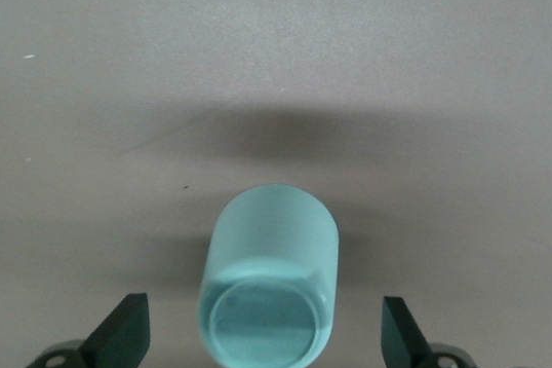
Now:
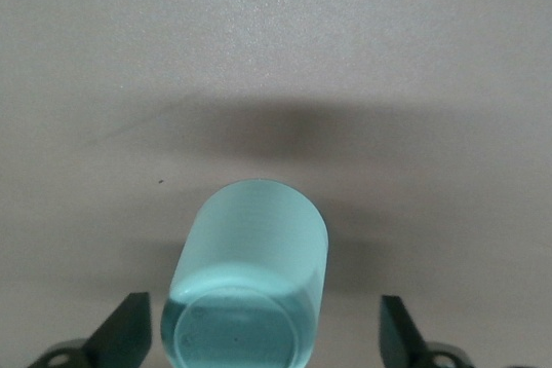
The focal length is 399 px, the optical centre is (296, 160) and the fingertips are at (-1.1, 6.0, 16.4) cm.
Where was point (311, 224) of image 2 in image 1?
[325, 223]
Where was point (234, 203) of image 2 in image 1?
[256, 205]
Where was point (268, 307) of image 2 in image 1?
[292, 296]
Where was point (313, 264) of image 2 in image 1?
[328, 258]
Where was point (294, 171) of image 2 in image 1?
[308, 176]
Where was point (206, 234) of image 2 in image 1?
[232, 234]
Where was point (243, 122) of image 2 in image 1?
[261, 133]
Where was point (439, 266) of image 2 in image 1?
[438, 261]
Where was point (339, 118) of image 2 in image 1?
[347, 128]
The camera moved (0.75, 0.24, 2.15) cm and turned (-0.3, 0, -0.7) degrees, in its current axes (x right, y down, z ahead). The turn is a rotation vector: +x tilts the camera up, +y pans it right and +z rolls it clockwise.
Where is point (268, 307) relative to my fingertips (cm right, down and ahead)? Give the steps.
In image 1: (292, 296)
Lens distortion: small
Without the rotation = (292, 296) rotated by (0.3, 0, 0.7) degrees = (290, 294)
Disparity in x = 290 − 268 = 22 px
Pixels from centre = 290 − 296 = -6 px
Depth = (focal length × move right − pixels from centre × move ahead) / disparity = (399 × 0.75 − (-6) × 2.15) / 22 = (299.25 − (-12.9)) / 22 = 312.15 / 22 = 14.2 cm
Right of the camera = (x − centre x) × depth / focal length = (268 − 296) × 14.2 / 399 = -1.0 cm
Down from the camera = (y − centre y) × depth / focal length = (307 − 160) × 14.2 / 399 = 5.2 cm
Offset = (right, down, depth) − fingertips = (-1.0, 5.2, 14.2) − (-1.1, 6.0, 16.4) = (0.1, -0.8, -2.2) cm
Between the fingers? yes
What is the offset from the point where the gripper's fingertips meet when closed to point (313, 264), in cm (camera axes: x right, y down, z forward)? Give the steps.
In image 1: (328, 258)
Lens distortion: small
Without the rotation = (328, 258) rotated by (0.3, 0, 0.7) degrees = (327, 256)
Disparity in x = 327 − 313 = 14 px
Pixels from centre = 327 − 296 = 31 px
Depth = (focal length × move right − pixels from centre × move ahead) / disparity = (399 × 0.75 − 31 × 2.15) / 14 = (299.25 − 66.65) / 14 = 232.6 / 14 = 16.6 cm
Right of the camera = (x − centre x) × depth / focal length = (313 − 296) × 16.6 / 399 = 0.7 cm
Down from the camera = (y − centre y) × depth / focal length = (264 − 160) × 16.6 / 399 = 4.3 cm
Offset = (right, down, depth) − fingertips = (0.7, 4.3, 16.6) − (-1.1, 6.0, 16.4) = (1.8, -1.7, 0.2) cm
Between the fingers? maybe
